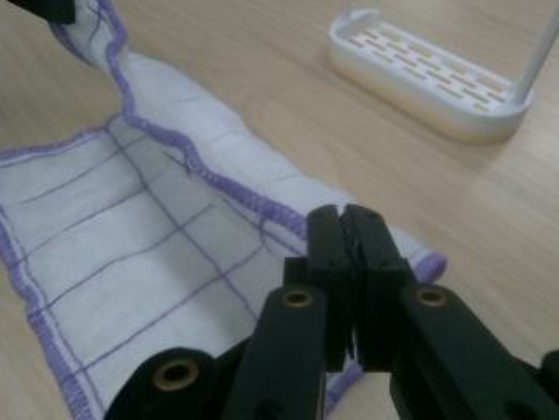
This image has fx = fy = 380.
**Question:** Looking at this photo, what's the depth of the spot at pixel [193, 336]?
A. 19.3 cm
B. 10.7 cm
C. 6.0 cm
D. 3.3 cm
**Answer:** A

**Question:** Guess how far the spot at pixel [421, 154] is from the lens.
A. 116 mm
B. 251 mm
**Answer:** B

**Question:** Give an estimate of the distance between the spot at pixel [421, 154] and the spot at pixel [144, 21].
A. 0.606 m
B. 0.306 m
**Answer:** B

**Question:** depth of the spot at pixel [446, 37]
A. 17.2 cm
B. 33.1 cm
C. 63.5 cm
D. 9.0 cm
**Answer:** B

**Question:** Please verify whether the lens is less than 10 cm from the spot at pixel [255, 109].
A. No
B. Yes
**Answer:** A

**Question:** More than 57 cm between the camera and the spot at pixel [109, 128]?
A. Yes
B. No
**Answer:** B

